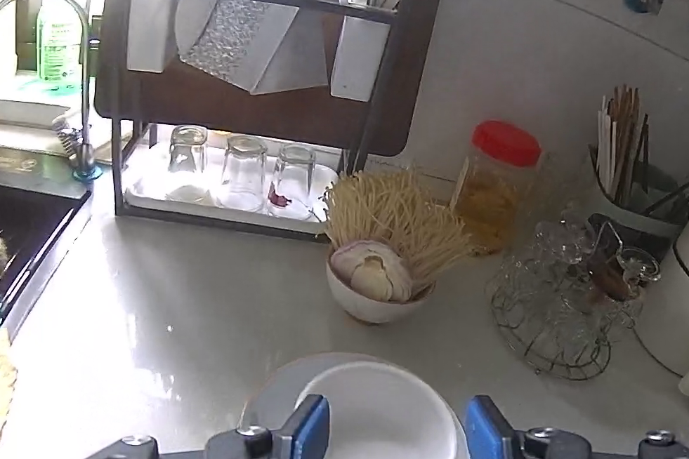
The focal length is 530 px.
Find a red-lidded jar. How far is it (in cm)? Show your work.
Position in the image: (496, 179)
Endpoints: (474, 242), (513, 125)
Size in the image = sqrt((513 - 474)^2 + (242 - 125)^2) = 123 px
Physical size: about 16.7 cm
Distance from the camera = focal length * physical size / size in the image = 530 * 16.7 / 123 = 72.0 cm
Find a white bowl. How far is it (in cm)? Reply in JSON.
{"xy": [394, 441], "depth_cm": 41.1}
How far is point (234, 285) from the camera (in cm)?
54.6
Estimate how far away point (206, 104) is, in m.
0.560
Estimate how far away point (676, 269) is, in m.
0.623
